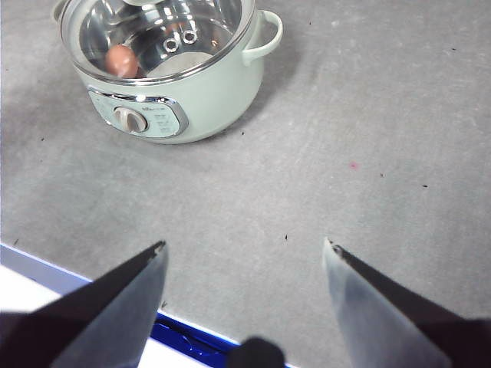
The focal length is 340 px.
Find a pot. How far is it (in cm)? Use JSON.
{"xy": [191, 99], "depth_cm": 39.6}
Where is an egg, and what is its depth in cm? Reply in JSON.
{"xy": [122, 60], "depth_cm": 45.3}
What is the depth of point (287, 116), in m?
0.50
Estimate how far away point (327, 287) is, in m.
0.39
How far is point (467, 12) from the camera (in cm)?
55.6
